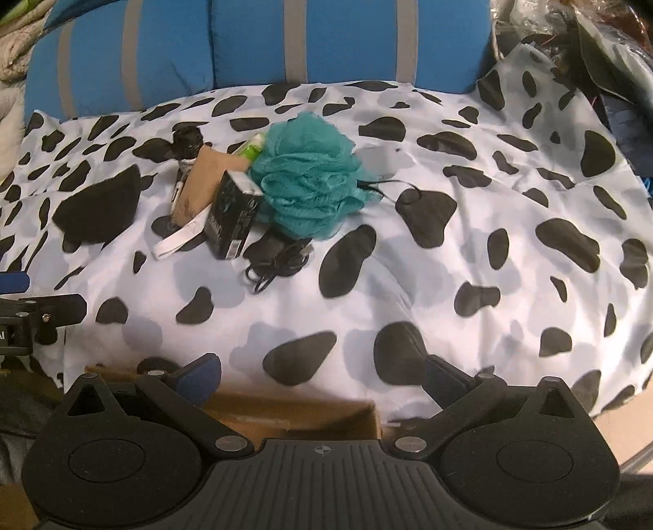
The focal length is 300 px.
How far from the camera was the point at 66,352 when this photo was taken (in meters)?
0.251

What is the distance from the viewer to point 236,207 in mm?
258

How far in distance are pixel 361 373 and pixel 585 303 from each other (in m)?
0.264

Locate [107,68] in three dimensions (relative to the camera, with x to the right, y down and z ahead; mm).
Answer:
(-505, -507, 447)

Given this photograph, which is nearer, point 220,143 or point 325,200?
point 325,200

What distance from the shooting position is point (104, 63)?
0.436 meters

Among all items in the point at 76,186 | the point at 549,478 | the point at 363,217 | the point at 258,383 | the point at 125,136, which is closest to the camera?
the point at 549,478

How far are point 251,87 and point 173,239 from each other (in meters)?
0.445

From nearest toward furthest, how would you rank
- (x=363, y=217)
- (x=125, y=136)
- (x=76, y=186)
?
1. (x=363, y=217)
2. (x=76, y=186)
3. (x=125, y=136)

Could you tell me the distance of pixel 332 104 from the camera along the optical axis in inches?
17.50

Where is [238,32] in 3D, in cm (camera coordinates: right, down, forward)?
(-17.1, -51.8, 45.5)

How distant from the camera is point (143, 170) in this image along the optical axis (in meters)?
0.406

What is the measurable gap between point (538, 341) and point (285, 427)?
0.256m

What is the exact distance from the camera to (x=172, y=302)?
0.270 m

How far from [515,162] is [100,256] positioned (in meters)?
0.579

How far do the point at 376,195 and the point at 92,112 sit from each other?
76.5cm

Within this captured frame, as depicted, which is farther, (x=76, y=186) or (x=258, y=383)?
(x=76, y=186)

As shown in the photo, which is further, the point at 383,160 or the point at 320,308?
the point at 383,160

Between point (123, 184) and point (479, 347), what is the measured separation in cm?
41.2

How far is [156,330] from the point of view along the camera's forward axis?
0.861 ft

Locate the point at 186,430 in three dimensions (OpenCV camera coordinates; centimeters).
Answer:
(-3.1, 3.4, 6.0)

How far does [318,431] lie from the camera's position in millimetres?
260

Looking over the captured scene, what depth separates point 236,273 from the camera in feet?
0.932
